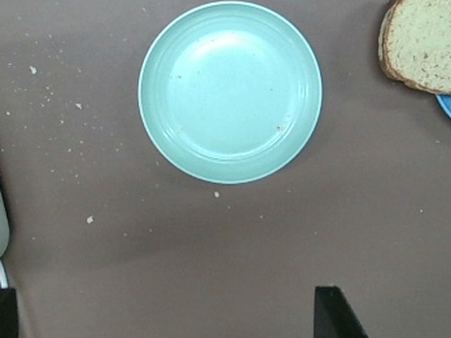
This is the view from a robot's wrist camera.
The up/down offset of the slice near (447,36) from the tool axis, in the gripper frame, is 10.3 cm up.
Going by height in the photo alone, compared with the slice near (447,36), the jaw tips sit lower.
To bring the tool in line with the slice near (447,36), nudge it right.
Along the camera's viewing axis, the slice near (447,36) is 50.5 cm out.
